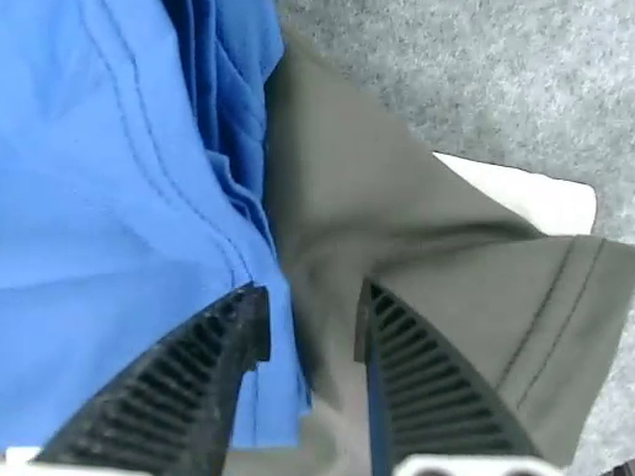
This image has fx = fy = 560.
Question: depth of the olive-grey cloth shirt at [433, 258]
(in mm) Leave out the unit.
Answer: 174

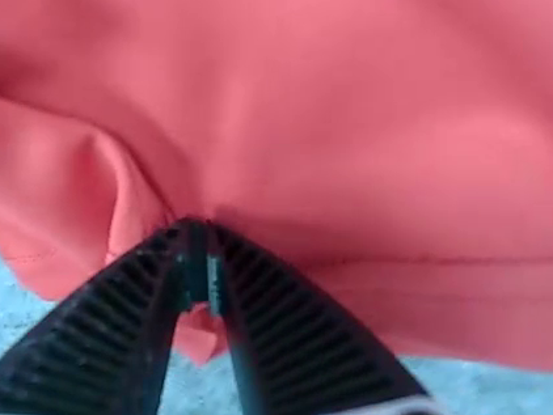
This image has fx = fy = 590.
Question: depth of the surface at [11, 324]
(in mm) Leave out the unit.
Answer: 196

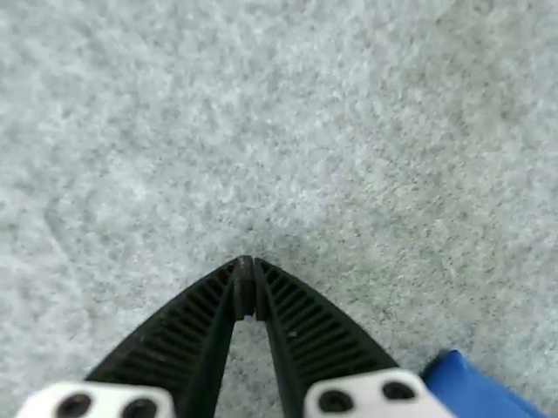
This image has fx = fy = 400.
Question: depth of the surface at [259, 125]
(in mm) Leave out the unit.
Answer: 108

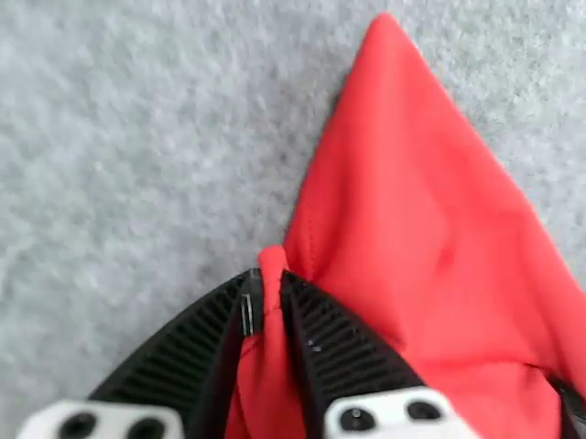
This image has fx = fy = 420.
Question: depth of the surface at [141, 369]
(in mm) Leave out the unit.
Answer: 87

